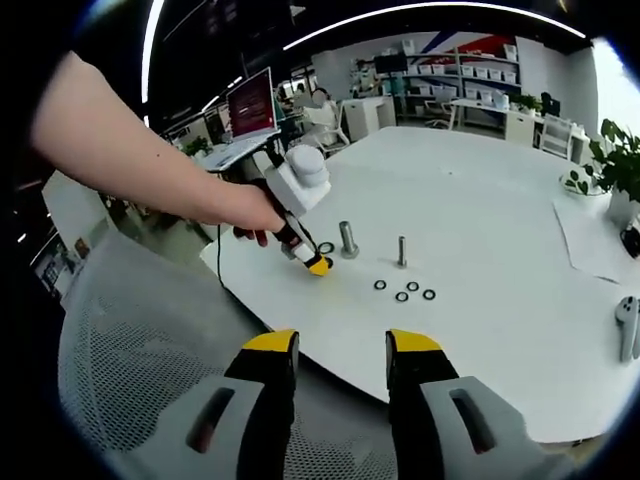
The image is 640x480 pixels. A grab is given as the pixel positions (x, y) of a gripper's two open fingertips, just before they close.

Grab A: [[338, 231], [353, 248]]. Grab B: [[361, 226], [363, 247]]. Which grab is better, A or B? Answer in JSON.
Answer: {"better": "A", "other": "misses"}

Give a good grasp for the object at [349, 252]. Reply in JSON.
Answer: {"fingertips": [[342, 247], [353, 230]]}

